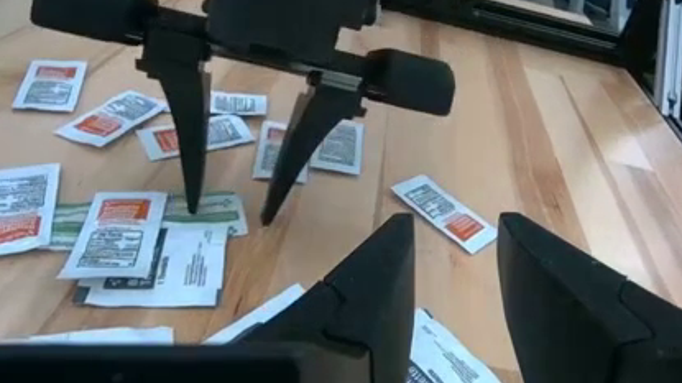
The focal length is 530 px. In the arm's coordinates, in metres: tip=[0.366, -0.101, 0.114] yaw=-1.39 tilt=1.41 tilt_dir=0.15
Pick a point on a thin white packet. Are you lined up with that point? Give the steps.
Thin white packet: pixel (10, 226)
Going straight down, the gripper lands: below the picture
Error right in the picture ≈ -0.169 m
Error up in the picture ≈ 0.102 m
Picture right, in the arm's axes = (cos(yaw), sin(yaw)) = (cos(-1.39), sin(-1.39)) = (0.180, -0.984)
Picture up, in the arm's axes = (-sin(yaw), cos(yaw)) = (0.984, 0.180)
Move = error right × picture right + error up × picture up = -0.169 × (0.180, -0.984) + 0.102 × (0.984, 0.180) = (0.070, 0.185) m
Target = tip + move = (0.366, -0.101) + (0.070, 0.185) = (0.436, 0.084) m
Distance to move = √(0.070² + 0.185²) = 0.198 m
Lined up (within 0.02 m)? 0.198 ≥ 0.02, so no
